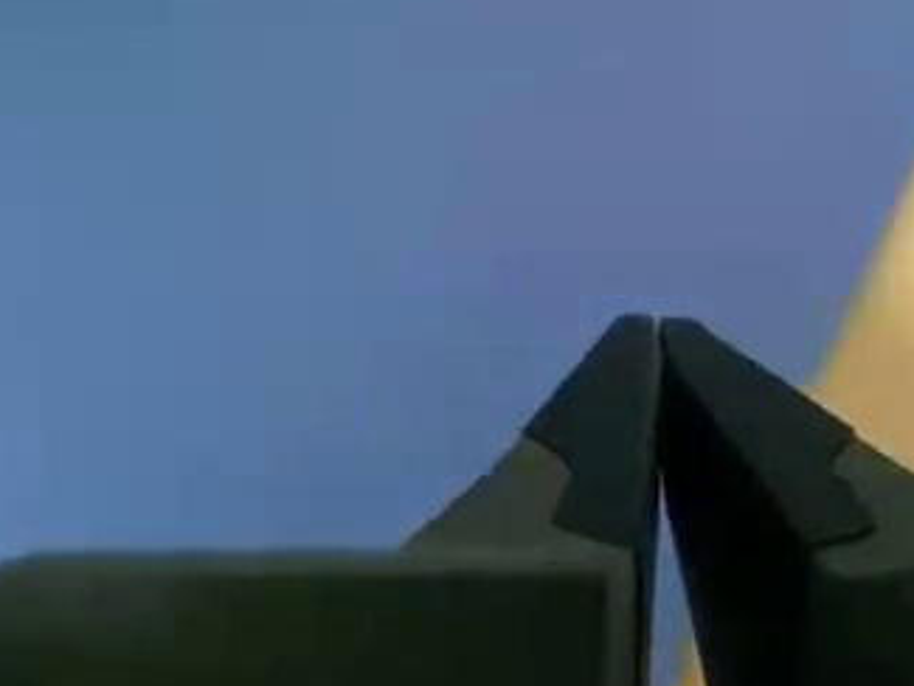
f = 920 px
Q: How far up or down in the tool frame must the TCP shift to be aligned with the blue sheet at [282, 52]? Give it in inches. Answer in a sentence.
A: You'd move 0.9 inches up.
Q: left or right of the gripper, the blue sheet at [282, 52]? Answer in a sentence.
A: Pretty sure it's left.
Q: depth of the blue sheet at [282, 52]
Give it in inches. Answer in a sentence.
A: It's about 6.7 inches away.
